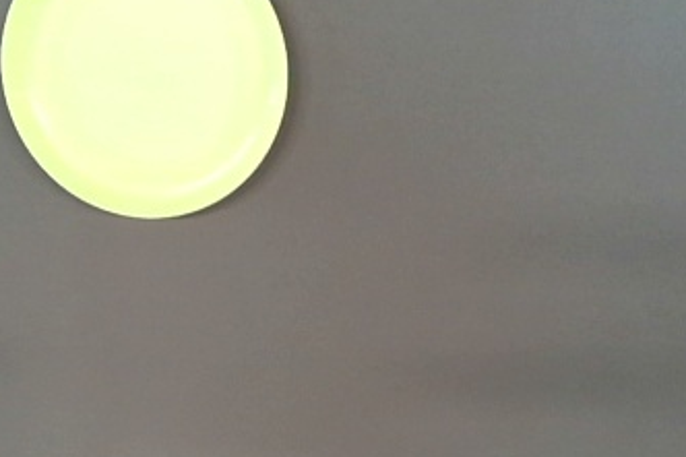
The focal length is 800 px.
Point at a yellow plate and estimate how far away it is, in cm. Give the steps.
Location: (145, 75)
Opposite edges: (3, 68), (286, 68)
Size in the image = 286 - 3 = 283 px
True size ≈ 18.3 cm
Depth = focal length × true size / size in the image = 800 × 18.3 / 283 = 51.7 cm
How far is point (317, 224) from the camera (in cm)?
56.4
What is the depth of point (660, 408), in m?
0.610
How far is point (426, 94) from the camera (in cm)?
52.9
